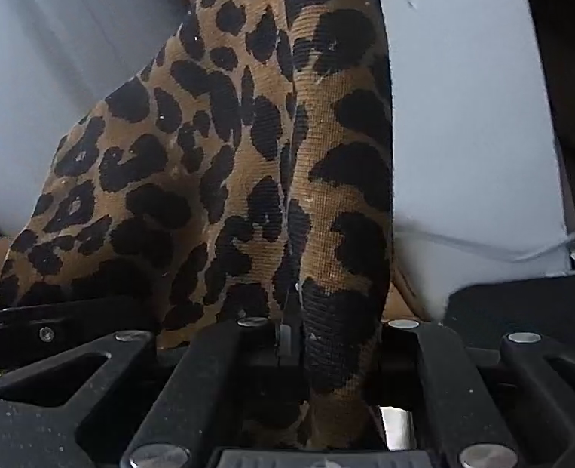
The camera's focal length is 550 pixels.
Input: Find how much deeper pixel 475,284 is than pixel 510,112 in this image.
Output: About 174 millimeters.
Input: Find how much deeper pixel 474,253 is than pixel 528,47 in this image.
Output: About 202 millimeters.
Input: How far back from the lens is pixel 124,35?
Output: About 770 millimeters.
